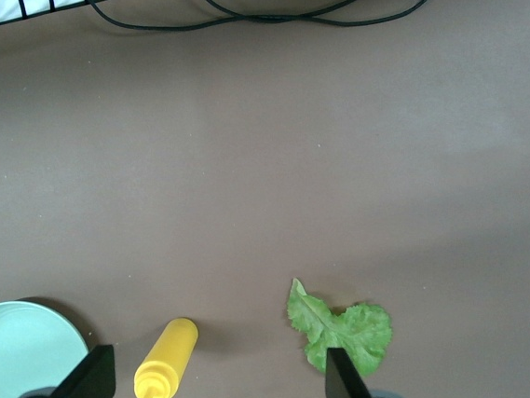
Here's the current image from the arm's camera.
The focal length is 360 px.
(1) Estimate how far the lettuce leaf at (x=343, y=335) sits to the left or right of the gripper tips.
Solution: Roughly 5.9 inches to the right.
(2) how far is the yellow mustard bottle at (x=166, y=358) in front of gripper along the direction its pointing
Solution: I'd say 8.8 inches.
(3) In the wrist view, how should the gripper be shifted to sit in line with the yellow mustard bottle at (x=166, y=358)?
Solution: Move 3.0 inches to the left and 4.5 inches down to align with the yellow mustard bottle at (x=166, y=358).
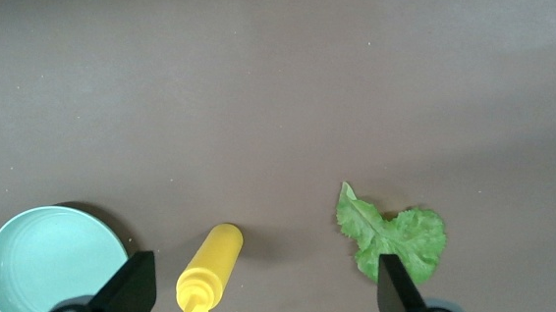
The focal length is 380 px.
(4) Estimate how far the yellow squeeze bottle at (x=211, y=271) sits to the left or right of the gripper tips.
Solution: Roughly 2.9 inches to the left.
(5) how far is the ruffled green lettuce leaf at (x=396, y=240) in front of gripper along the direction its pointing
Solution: I'd say 12.9 inches.
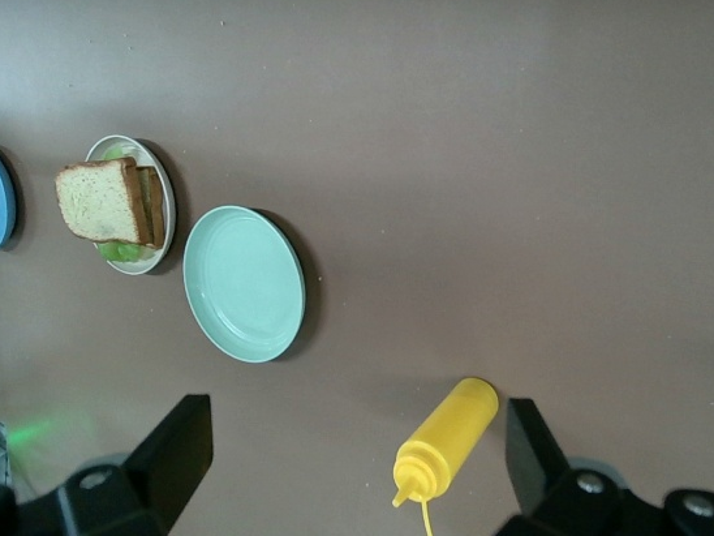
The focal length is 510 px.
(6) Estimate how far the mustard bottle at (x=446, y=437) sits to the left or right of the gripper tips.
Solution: Roughly 2.1 inches to the right.
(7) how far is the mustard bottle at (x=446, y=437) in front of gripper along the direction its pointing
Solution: I'd say 9.2 inches.
